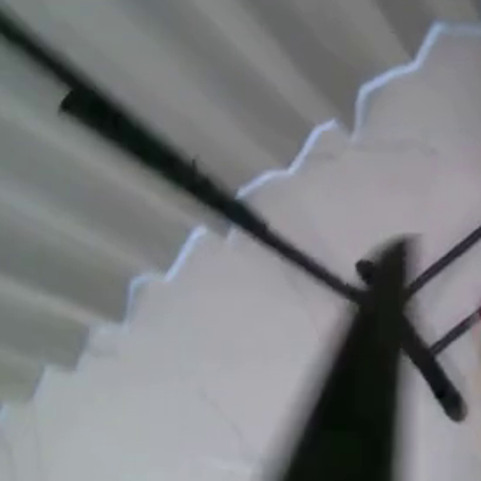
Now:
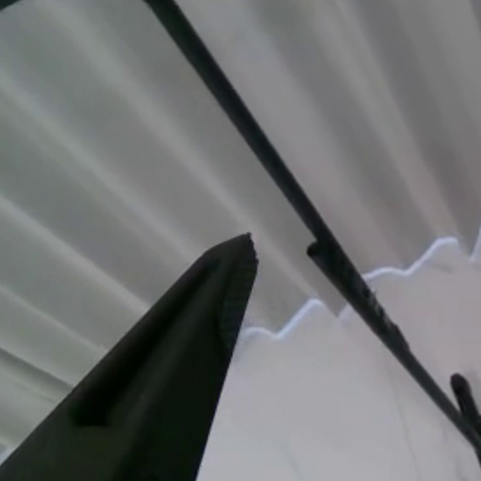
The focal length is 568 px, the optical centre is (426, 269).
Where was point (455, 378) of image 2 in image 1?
[361, 265]
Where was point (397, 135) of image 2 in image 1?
[224, 6]
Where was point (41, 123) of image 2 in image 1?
out of view
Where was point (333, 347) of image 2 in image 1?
[228, 270]
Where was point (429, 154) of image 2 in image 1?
[270, 24]
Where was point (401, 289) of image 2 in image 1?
[287, 190]
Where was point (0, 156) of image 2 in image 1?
out of view
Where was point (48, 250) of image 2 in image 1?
out of view
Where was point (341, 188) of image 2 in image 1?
[180, 86]
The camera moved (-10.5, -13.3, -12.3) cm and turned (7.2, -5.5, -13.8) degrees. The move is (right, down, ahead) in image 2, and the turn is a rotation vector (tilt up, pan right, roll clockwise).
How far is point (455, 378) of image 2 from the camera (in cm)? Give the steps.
In image 1: (361, 265)
Lens distortion: small
Corrected for the turn = (361, 265) rotated by (-7.2, 5.5, 13.8) degrees = (409, 327)
Disparity in y = 327 - 378 = -51 px
Pixels from centre = 327 - 269 = 58 px
Depth = (focal length × move down - pixels from centre × move ahead) / disparity = (568 × (-13.3) - 58 × (-12.3)) / (-51) = (-7554.4 - (-713.4)) / (-51) = -6841 / (-51) = 134.1 cm
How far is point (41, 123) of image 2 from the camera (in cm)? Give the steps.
In image 1: out of view, so can't triangulate
Depth ≈ 109.6 cm
